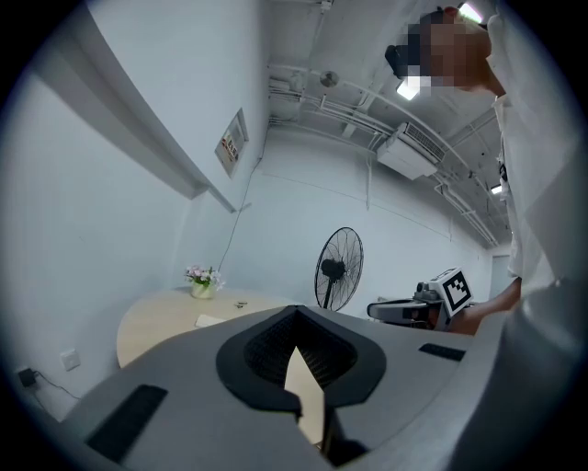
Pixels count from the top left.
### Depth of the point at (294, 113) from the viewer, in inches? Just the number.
64.9

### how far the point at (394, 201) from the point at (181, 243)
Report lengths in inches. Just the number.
112.6

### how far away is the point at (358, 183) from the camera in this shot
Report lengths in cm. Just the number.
196.4

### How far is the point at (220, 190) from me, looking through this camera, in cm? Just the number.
109.8

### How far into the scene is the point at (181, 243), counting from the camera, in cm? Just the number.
90.5

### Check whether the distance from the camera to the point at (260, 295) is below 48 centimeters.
no

